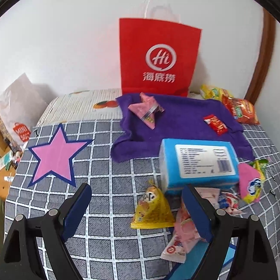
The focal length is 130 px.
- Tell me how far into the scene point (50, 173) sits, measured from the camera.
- about 23.0 cm
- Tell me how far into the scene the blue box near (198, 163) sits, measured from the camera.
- about 20.1 cm
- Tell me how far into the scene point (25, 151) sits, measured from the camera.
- about 25.8 cm
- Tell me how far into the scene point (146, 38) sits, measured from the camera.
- about 27.2 cm
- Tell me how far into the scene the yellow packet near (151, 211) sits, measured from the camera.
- about 16.7 cm
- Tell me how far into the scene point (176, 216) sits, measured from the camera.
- about 19.0 cm
